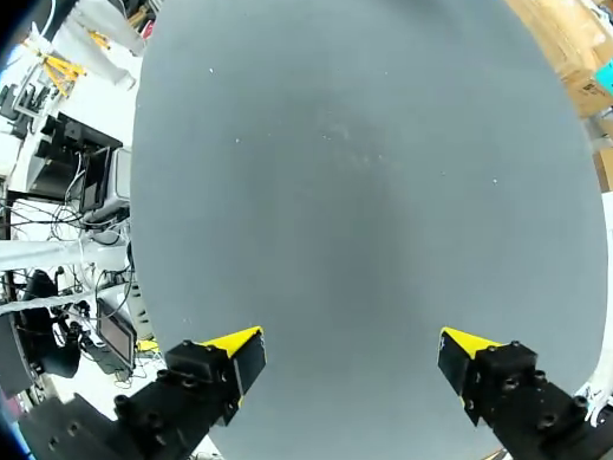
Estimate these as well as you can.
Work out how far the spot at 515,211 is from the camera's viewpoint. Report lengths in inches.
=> 8.2
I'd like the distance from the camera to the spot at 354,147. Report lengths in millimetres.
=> 229
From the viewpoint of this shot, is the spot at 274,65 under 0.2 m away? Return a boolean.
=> false
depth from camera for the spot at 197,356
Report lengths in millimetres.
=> 68
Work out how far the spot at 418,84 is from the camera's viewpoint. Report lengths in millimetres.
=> 226
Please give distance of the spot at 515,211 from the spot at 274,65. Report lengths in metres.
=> 0.328
